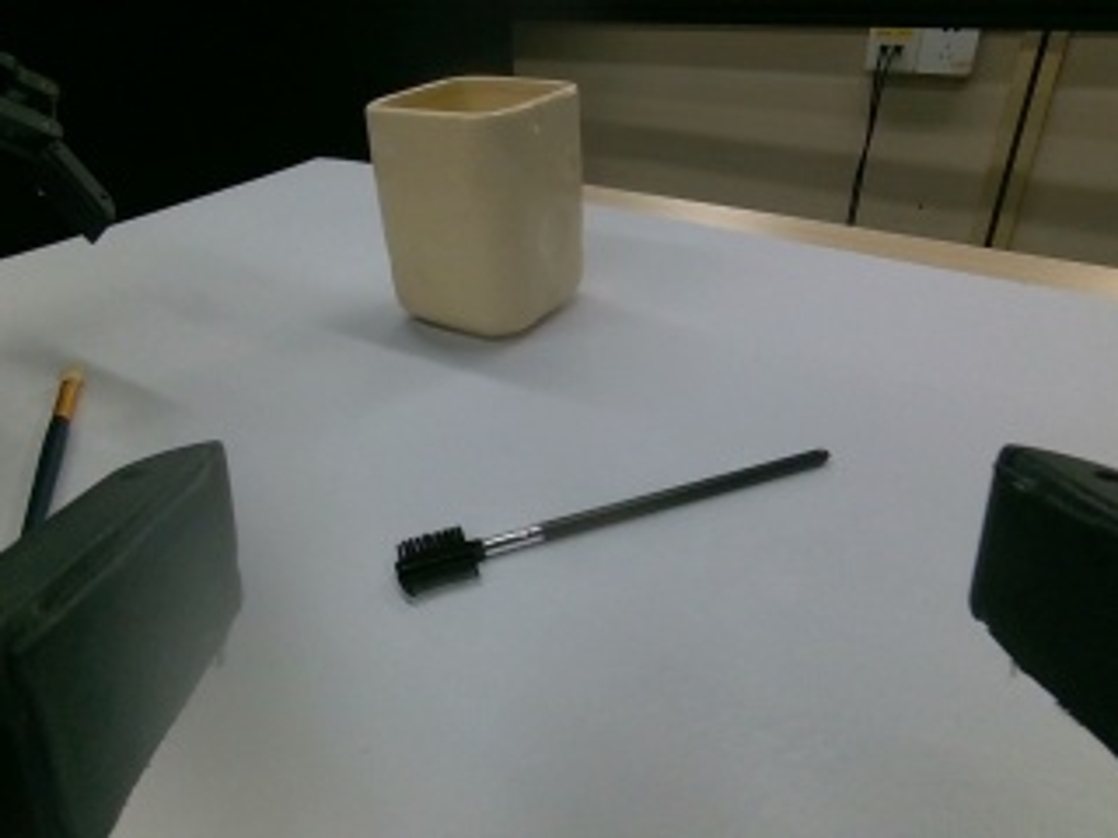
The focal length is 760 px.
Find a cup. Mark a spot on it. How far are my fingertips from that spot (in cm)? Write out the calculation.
Where the fingertips would meet: at (593, 461), depth: about 11.2 cm
Cup: at (476, 134), depth: about 32.1 cm
Ahead = object depth - fingertip depth = 32.1 - 11.2 = 20.9 cm
Right of the fingertips: about -3.3 cm
Down from the fingertips: about -12.6 cm
Straight-line distance = sqrt(ahead^2 + right^2 + down^2) = sqrt(20.9^2 + (-3.3)^2 + (-12.6)^2) = 24.6 cm
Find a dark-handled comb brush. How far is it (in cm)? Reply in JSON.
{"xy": [438, 556], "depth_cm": 24.8}
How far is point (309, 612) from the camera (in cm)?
23.7
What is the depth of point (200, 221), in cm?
58.0
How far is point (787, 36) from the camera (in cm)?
135.7
